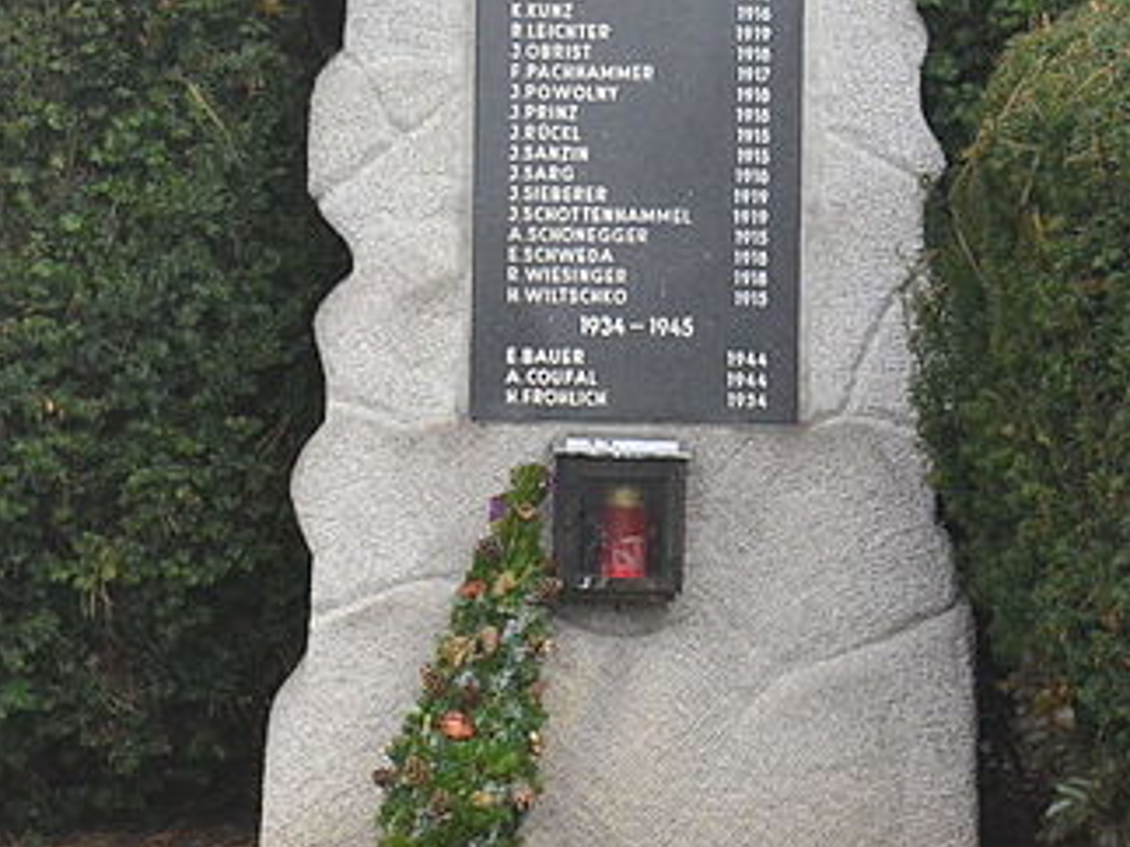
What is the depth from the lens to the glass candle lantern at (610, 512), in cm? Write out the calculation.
Edges: (619, 439), (619, 607)
Actual span across the view ≈ 28.6 cm
Apparent span = 607 − 439 = 168 px
Focal length ≈ 2830 px
Depth = focal length × actual span / apparent span = 2830 × 28.6 / 168 = 481.8 cm
